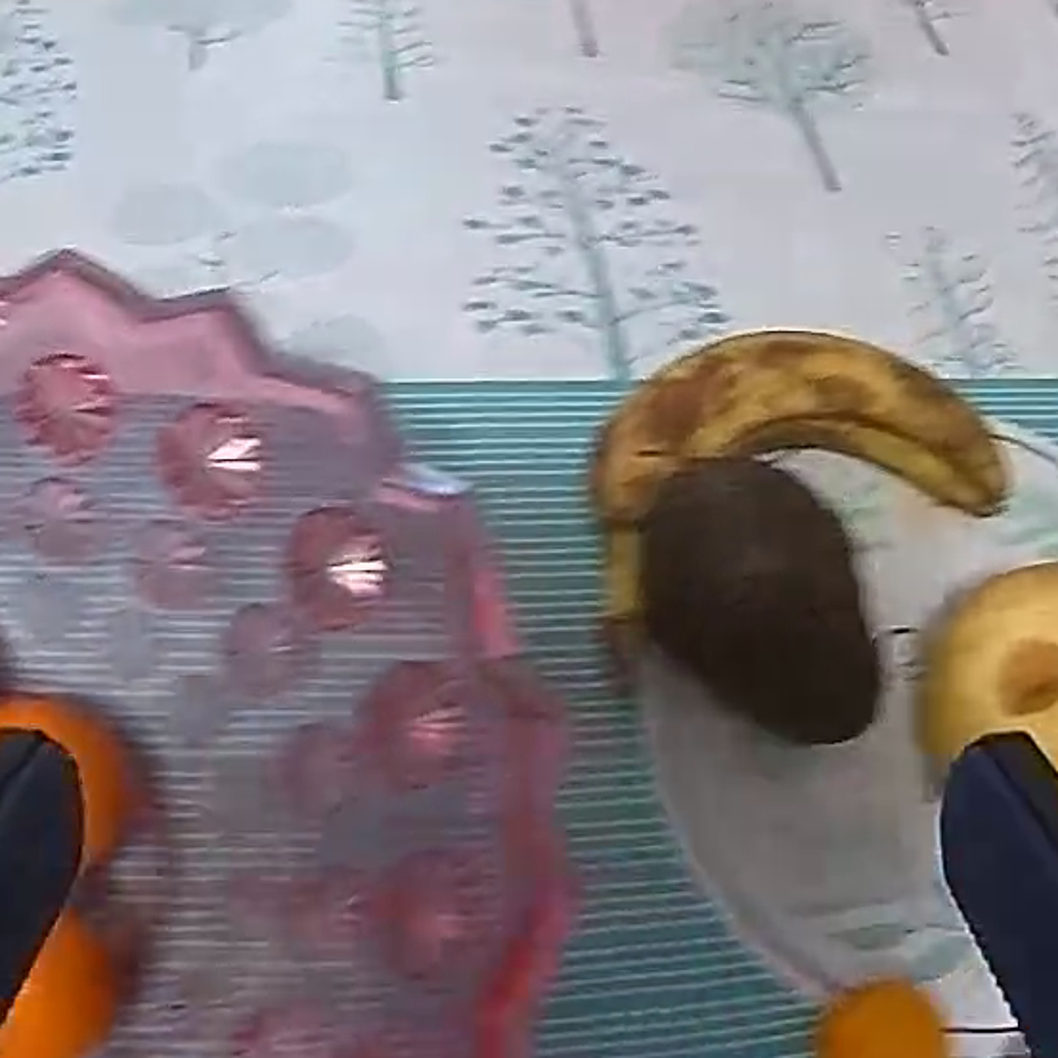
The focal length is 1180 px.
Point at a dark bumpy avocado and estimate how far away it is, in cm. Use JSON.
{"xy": [754, 603], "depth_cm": 28.0}
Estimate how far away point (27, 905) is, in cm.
9.8
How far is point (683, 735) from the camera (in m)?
0.307
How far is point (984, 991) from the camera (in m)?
0.270
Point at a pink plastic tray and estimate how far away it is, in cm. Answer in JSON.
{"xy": [171, 525], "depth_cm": 29.4}
